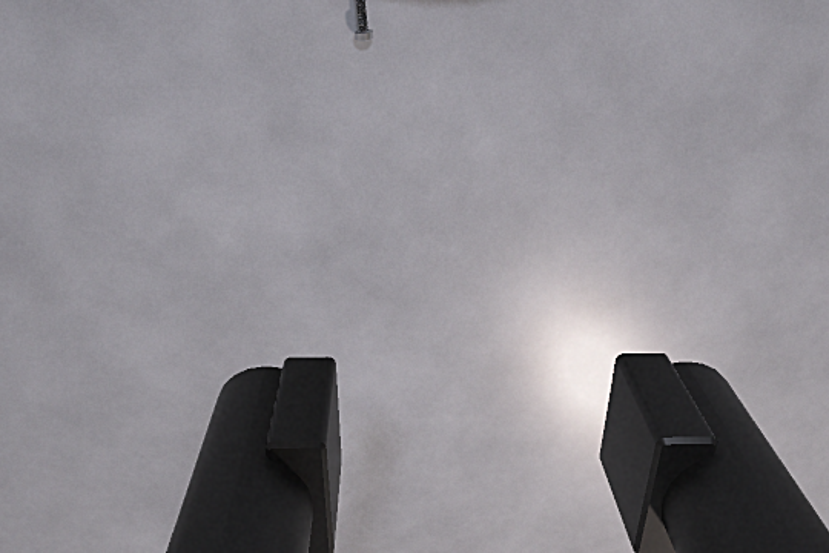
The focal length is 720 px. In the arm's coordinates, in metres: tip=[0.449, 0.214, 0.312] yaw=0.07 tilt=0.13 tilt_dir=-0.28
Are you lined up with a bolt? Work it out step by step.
Bolt: pixel (363, 23)
Spot straight below the gripper: (347, 25)
Error right in the picture ≈ 0.006 m
Error up in the picture ≈ 0.002 m
Picture right, in the arm's axes = (cos(yaw), sin(yaw)) = (cos(0.07), sin(0.07)) = (0.998, 0.070)
Picture up, in the arm's axes = (-sin(yaw), cos(yaw)) = (-0.070, 0.998)
Move = error right · picture right + error up · picture up = 0.006 · (0.998, 0.070) + 0.002 · (-0.070, 0.998) = (0.006, 0.002) m
New position = tip + move = (0.449, 0.214) + (0.006, 0.002) = (0.455, 0.216) m
Distance to move = √(0.006² + 0.002²) = 0.006 m
Lined up (within 0.02 m)? 0.006 < 0.02, so yes
